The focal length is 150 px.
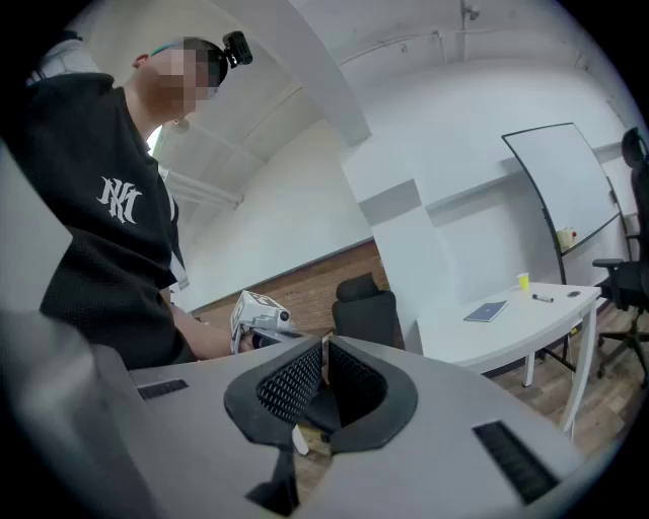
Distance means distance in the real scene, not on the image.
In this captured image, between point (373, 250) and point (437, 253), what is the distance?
0.495 meters

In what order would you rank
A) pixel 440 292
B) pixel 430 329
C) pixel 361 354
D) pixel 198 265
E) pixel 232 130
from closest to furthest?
pixel 361 354, pixel 430 329, pixel 440 292, pixel 232 130, pixel 198 265

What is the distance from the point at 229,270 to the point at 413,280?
218.5 cm

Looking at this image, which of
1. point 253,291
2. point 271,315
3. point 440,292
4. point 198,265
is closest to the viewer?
point 271,315

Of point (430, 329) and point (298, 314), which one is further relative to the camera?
point (298, 314)

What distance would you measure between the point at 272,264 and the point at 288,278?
0.228 meters

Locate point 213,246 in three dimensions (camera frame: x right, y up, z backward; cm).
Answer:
(-190.0, 23.4, -224.8)

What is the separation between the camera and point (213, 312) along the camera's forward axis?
2.366 metres

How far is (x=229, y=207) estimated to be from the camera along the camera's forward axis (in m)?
1.934

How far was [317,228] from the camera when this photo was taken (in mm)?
1328

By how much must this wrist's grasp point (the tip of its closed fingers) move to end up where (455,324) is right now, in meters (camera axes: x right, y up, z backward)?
(0.605, -0.244, -0.449)

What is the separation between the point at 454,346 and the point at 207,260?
3.234m

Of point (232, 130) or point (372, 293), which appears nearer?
point (372, 293)

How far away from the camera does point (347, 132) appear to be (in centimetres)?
87.6

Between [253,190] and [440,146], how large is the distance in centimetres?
207.6

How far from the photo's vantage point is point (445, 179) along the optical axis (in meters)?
0.823

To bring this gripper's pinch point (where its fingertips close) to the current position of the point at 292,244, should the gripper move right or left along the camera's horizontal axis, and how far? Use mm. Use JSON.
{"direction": "left", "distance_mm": 316}

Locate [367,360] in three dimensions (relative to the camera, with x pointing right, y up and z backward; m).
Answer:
(0.021, -0.052, -0.070)

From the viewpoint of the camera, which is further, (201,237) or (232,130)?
(201,237)

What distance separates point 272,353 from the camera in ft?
0.259

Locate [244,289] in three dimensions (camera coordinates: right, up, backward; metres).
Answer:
(-1.040, -0.367, -1.815)

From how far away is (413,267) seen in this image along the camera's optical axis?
0.905m

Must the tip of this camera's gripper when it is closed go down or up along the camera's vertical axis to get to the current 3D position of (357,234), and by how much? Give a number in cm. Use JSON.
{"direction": "up", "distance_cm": 25.4}

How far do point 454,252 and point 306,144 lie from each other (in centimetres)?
175.4

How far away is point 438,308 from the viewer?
808 mm

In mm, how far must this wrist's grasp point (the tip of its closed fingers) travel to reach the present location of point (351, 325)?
985

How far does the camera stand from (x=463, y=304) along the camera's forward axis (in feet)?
2.445
